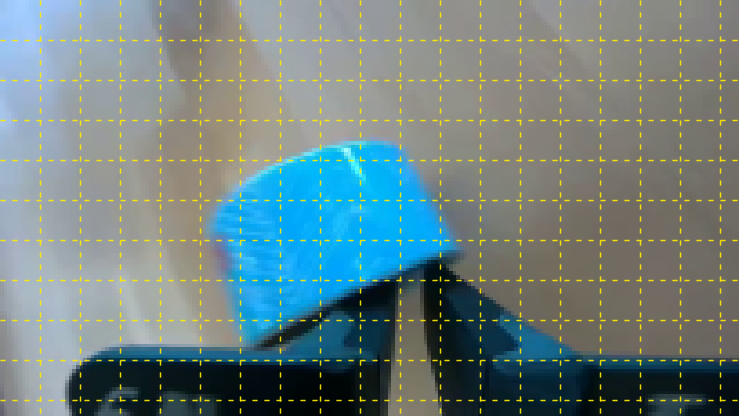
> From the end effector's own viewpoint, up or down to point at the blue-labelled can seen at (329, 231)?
up
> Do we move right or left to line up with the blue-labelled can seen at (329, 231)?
left
